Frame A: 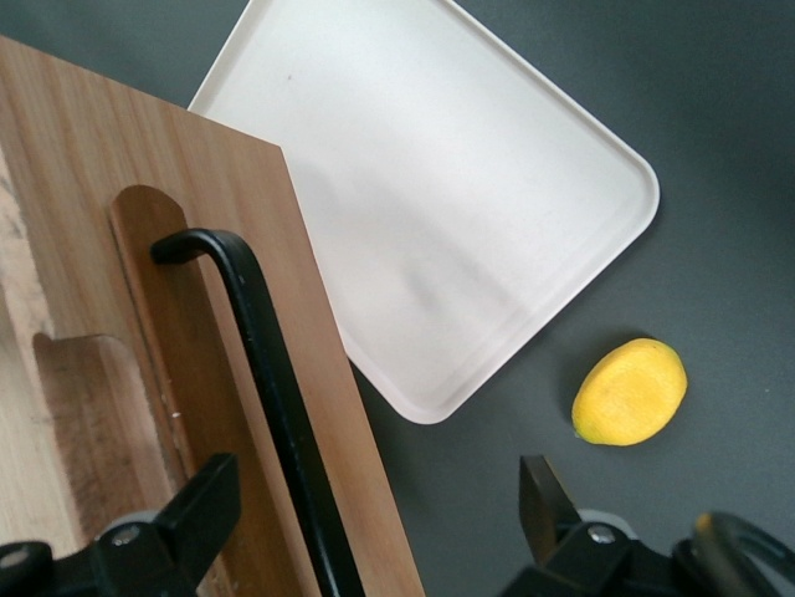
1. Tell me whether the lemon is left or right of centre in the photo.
right
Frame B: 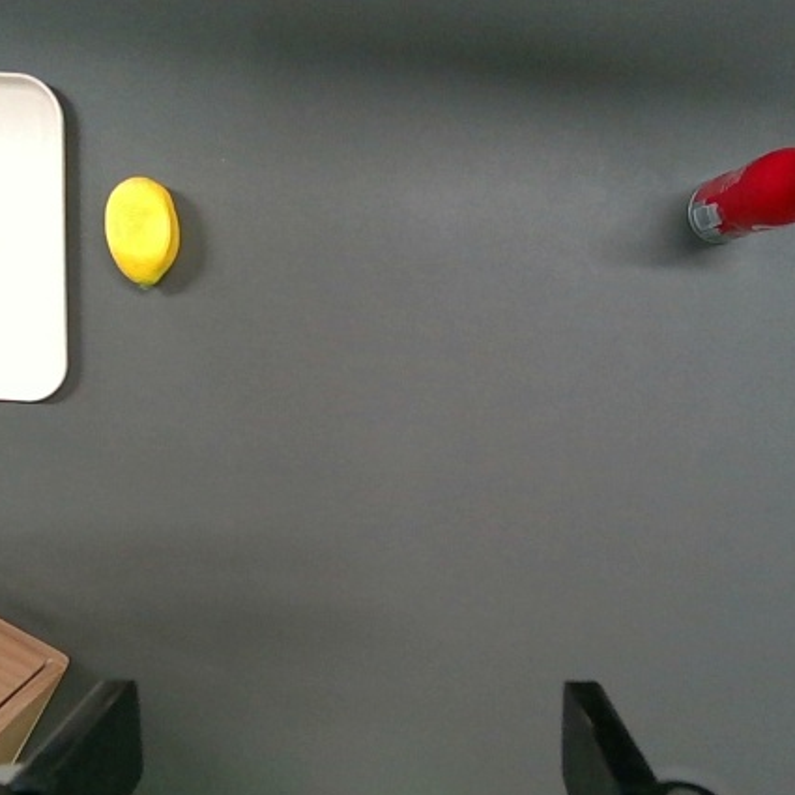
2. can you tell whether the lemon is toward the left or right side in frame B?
left
